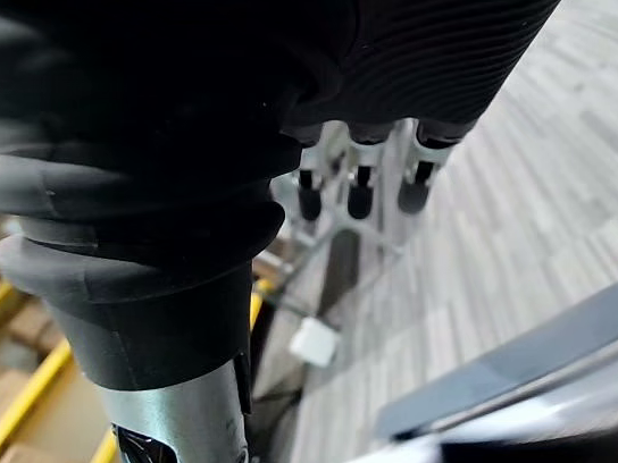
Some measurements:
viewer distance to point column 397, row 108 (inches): 3.5
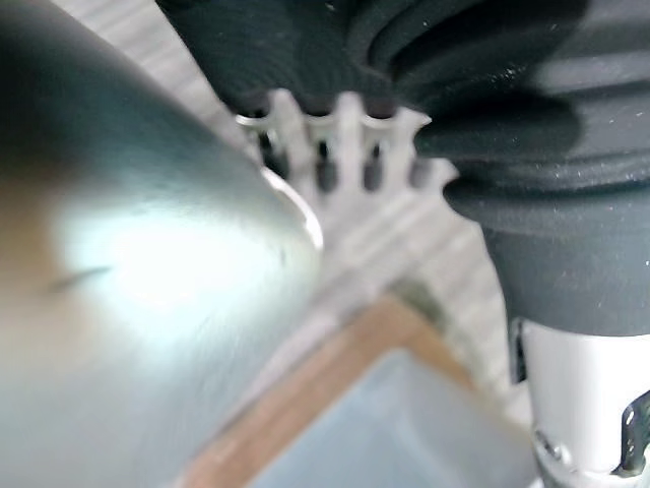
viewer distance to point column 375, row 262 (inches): 25.0
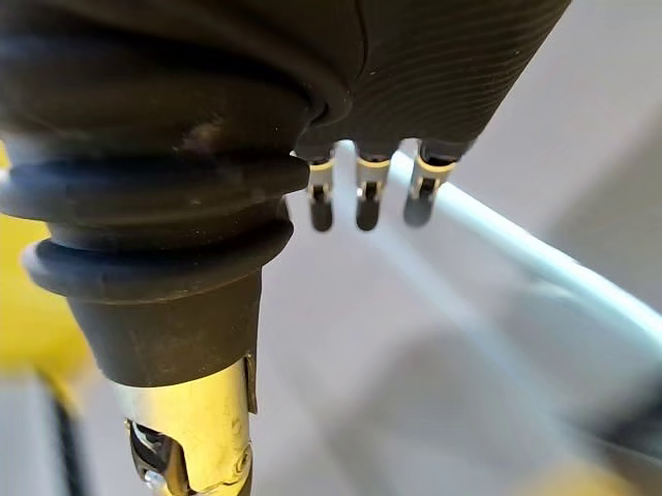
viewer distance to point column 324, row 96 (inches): 2.5
